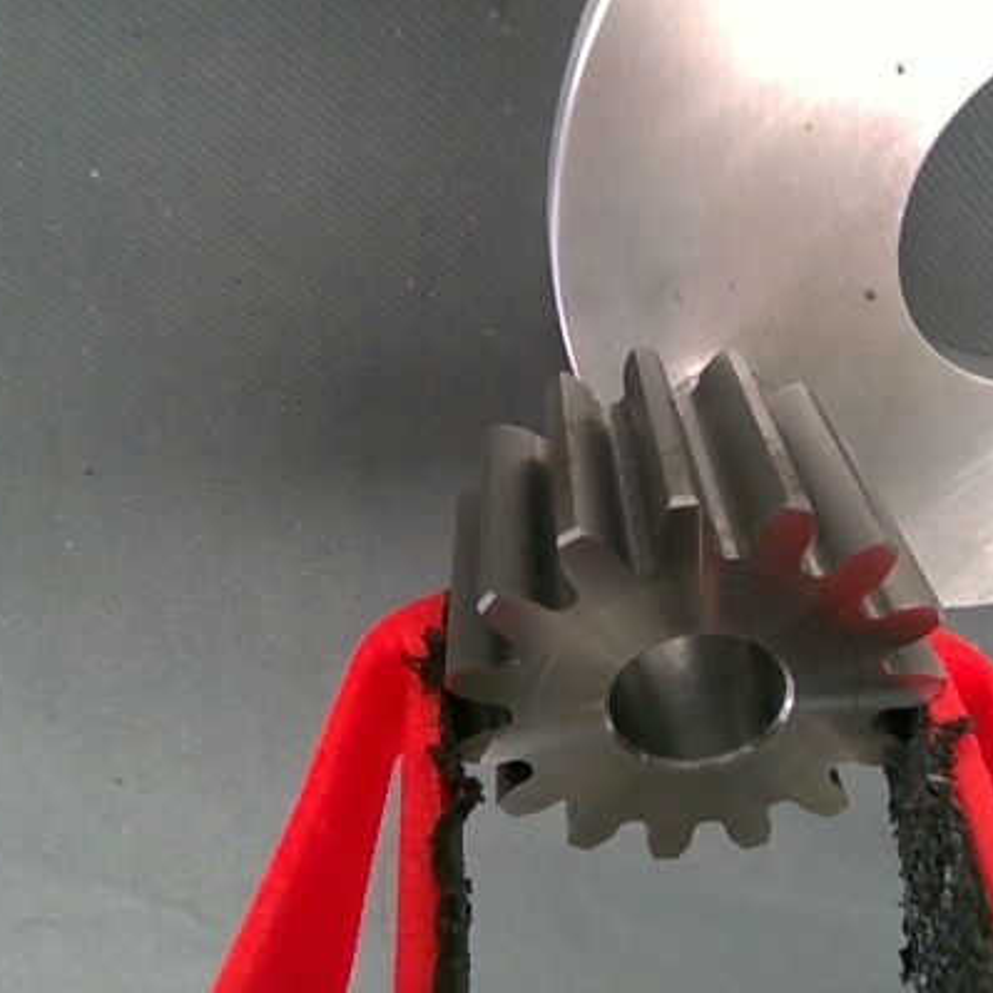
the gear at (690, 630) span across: 3.9 centimeters
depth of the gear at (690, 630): 7.6 centimeters
